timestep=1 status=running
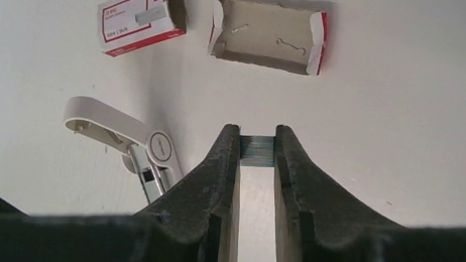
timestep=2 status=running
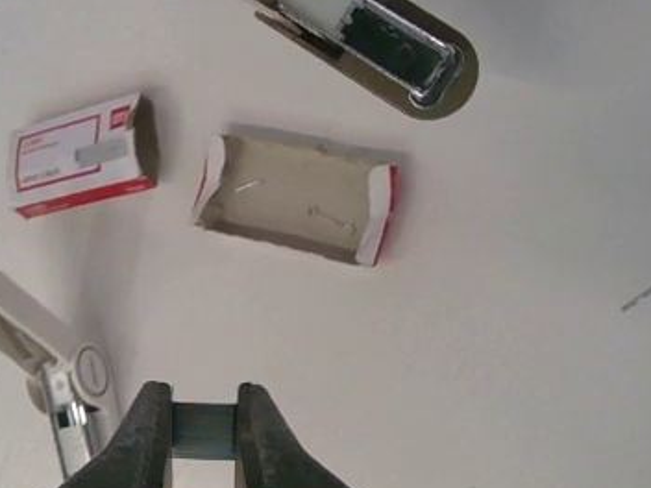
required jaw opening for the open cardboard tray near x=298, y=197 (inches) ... 1.7
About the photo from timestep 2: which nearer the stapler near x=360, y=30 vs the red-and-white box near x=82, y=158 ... stapler
